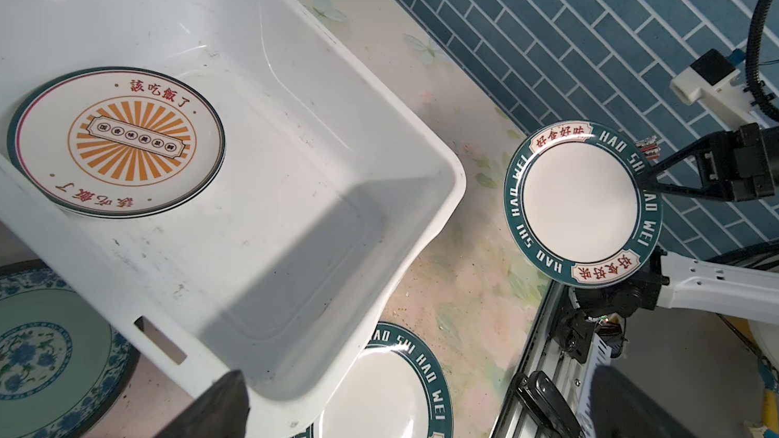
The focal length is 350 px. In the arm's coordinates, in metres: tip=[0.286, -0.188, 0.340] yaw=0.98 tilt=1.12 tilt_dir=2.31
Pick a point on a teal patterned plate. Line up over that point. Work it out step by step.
Teal patterned plate: at (13, 359)
Going straight down, the gripper lands at: (287, 418)
Offset right in the image ~ -0.199 m
Offset up in the image ~ 0.041 m
Image right, in the arm's axes = (cos(yaw), sin(yaw)) = (cos(0.98), sin(0.98)) = (0.557, 0.830)
Image up, in the arm's axes = (-sin(yaw), cos(yaw)) = (-0.830, 0.557)
Move = offset right * image right + offset up * image up = -0.199 * (0.557, 0.830) + 0.041 * (-0.830, 0.557) = (-0.145, -0.142) m
New position = tip + move = (0.286, -0.188) + (-0.145, -0.142) = (0.141, -0.330) m
Distance to move = sqrt((-0.145)**2 + (-0.142)**2) = 0.203 m
Lined up to begin with (within 0.02 m)? 0.203 >= 0.02, so no
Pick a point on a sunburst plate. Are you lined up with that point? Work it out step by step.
Sunburst plate: at (116, 139)
Going straight down, the gripper lands at: (287, 418)
Offset right in the image ~ -0.201 m
Offset up in the image ~ 0.237 m
Image right, in the arm's axes = (cos(yaw), sin(yaw)) = (cos(0.98), sin(0.98)) = (0.557, 0.830)
Image up, in the arm's axes = (-sin(yaw), cos(yaw)) = (-0.830, 0.557)
Move = offset right * image right + offset up * image up = -0.201 * (0.557, 0.830) + 0.237 * (-0.830, 0.557) = (-0.309, -0.035) m
New position = tip + move = (0.286, -0.188) + (-0.309, -0.035) = (-0.023, -0.223) m
Distance to move = sqrt((-0.309)**2 + (-0.035)**2) = 0.311 m
Lined up (within 0.02 m)? 0.311 >= 0.02, so no
